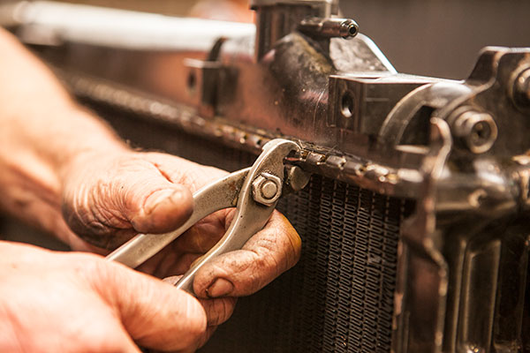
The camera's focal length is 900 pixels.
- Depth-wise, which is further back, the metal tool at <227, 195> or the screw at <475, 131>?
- the metal tool
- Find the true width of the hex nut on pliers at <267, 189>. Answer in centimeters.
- about 1.8 cm
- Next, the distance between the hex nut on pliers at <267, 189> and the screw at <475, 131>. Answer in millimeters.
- about 134 mm
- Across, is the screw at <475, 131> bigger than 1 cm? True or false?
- true
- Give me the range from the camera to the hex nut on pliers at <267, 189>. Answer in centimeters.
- about 53.1 cm
